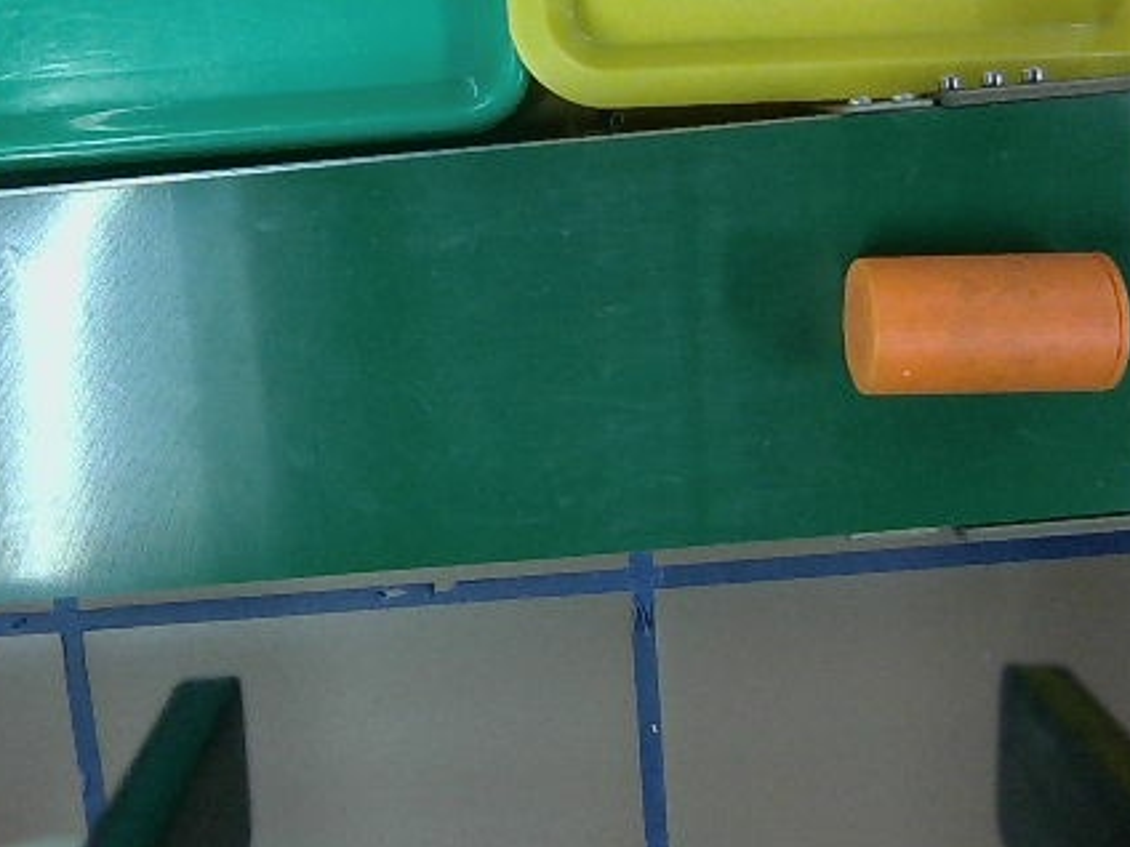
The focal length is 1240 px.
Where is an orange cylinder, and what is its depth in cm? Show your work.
Position in the image: (1006, 320)
Edges: (988, 257), (988, 392)
Apparent size = 392 - 257 = 135 px
True size ≈ 4.5 cm
Depth = focal length · true size / apparent size = 1240 · 4.5 / 135 = 41.3 cm
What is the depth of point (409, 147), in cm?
47.8
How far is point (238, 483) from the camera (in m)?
0.444
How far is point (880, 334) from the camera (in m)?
0.399
